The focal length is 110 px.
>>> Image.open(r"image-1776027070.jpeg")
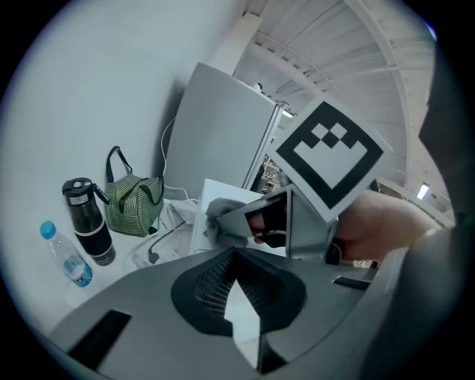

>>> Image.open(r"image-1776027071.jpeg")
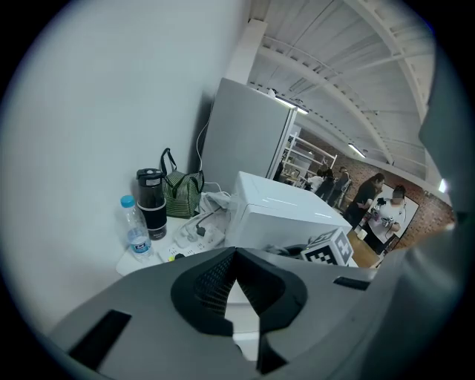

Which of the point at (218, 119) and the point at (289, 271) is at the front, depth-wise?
the point at (289, 271)
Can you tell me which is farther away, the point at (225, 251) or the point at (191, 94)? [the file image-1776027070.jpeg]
the point at (191, 94)
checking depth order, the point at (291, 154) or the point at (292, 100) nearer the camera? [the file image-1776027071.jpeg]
the point at (292, 100)
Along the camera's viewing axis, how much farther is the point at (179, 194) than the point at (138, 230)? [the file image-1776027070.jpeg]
38.4 cm
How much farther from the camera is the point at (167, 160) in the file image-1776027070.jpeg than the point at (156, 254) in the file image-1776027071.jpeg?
27.2 cm
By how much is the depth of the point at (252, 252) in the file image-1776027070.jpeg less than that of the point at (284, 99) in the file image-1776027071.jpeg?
246.8 cm
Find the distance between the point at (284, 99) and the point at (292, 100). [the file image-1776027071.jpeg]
23.4 cm
